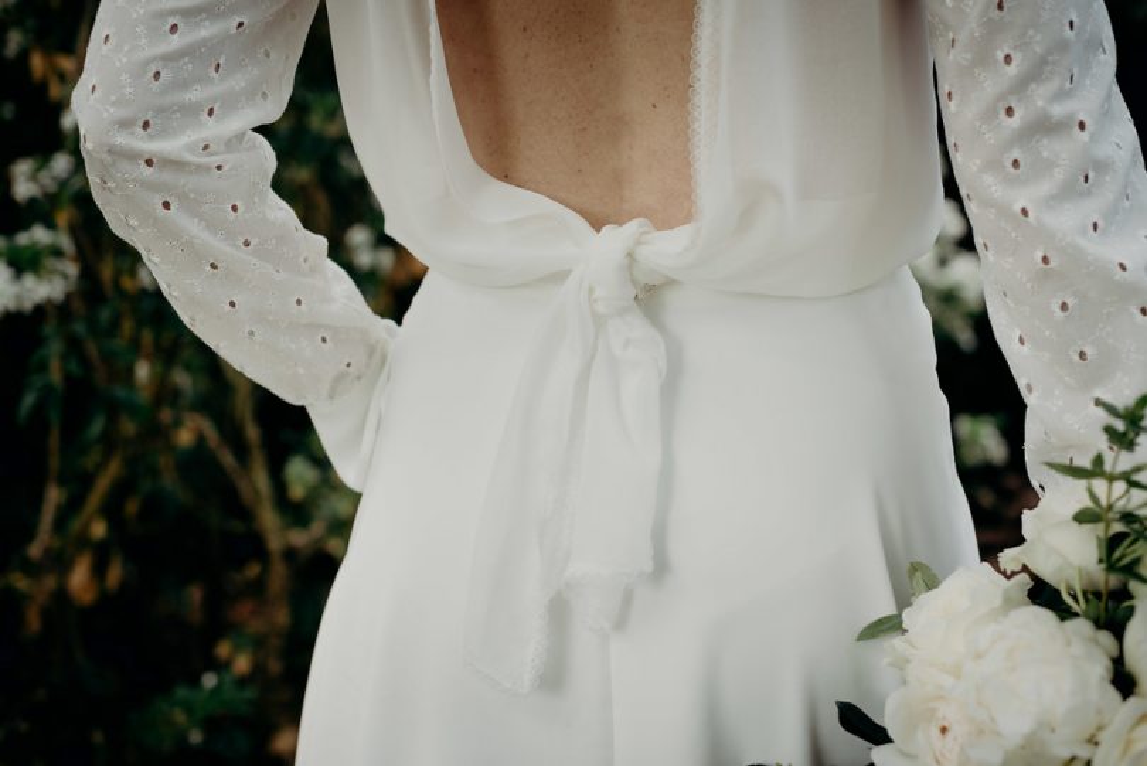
the bow tail located at (530,500) tip-to-tip length:
250 millimetres
farther target (the white peony located at (1006,694), the bow tail located at (530,500)):
the bow tail
the bow tail located at (530,500) physical width:
49 millimetres
